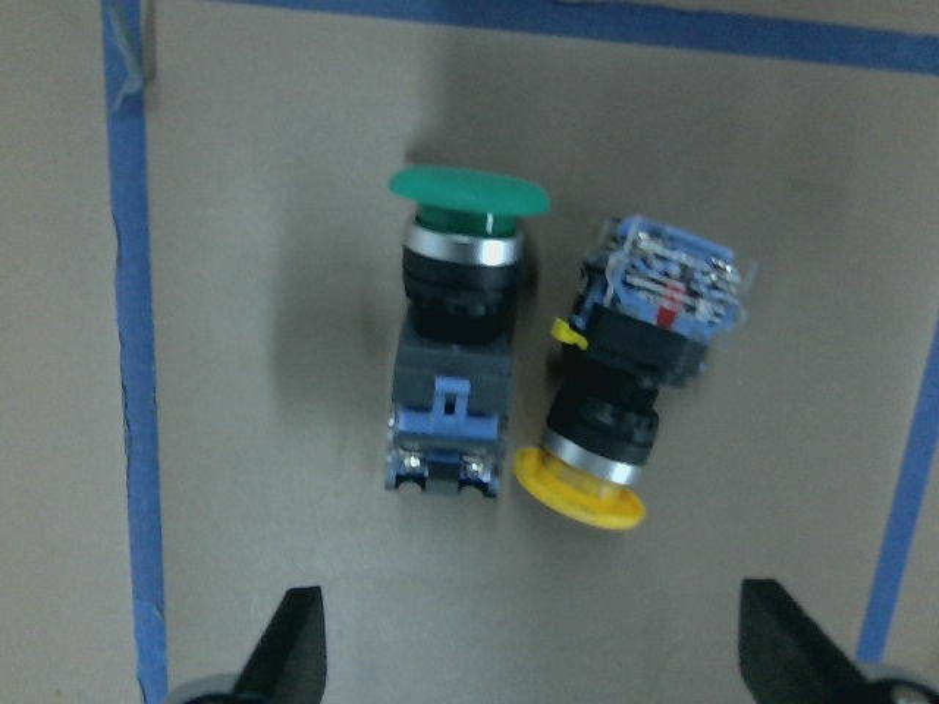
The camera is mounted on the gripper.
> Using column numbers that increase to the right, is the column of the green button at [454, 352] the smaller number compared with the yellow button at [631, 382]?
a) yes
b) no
a
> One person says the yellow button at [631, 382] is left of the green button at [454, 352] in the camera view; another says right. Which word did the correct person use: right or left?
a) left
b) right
b
